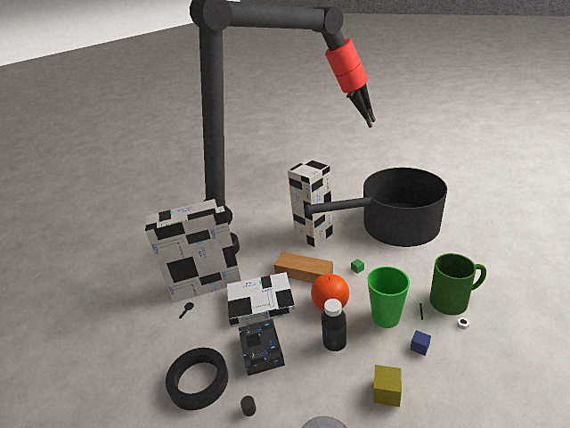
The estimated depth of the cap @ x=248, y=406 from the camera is 0.622 metres.
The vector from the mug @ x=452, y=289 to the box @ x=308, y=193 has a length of 0.363 metres.
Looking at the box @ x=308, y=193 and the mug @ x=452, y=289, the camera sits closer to the mug.
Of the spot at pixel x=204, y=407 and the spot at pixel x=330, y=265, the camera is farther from the spot at pixel x=330, y=265.
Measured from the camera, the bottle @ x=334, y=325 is 0.677 metres away.
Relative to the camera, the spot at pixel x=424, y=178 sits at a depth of 1.014 metres.
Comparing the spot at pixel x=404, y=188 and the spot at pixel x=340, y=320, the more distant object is the spot at pixel x=404, y=188.
